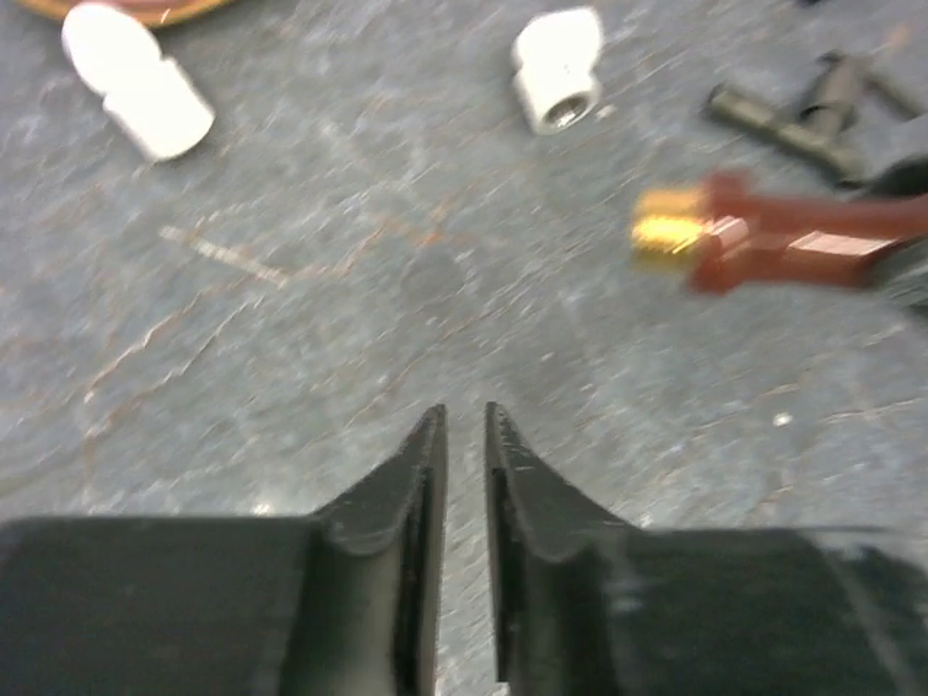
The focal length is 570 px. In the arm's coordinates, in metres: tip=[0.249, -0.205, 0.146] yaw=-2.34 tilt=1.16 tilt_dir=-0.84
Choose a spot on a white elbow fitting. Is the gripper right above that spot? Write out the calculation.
White elbow fitting: pixel (556, 51)
Going straight down, the gripper lands at: (425, 462)
Offset right in the picture ≈ 0.061 m
Offset up in the picture ≈ 0.210 m
Picture right, in the arm's axes = (cos(yaw), sin(yaw)) = (cos(-2.34), sin(-2.34)) = (-0.696, -0.718)
Picture up, in the arm's axes = (-sin(yaw), cos(yaw)) = (0.718, -0.696)
Move = offset right · picture right + offset up · picture up = 0.061 · (-0.696, -0.718) + 0.210 · (0.718, -0.696) = (0.108, -0.190) m
Target = tip + move = (0.249, -0.205) + (0.108, -0.190) = (0.357, -0.395) m
Distance to move = √(0.108² + (-0.190)²) = 0.219 m
Lined up (within 0.02 m)? 0.219 ≥ 0.02, so no
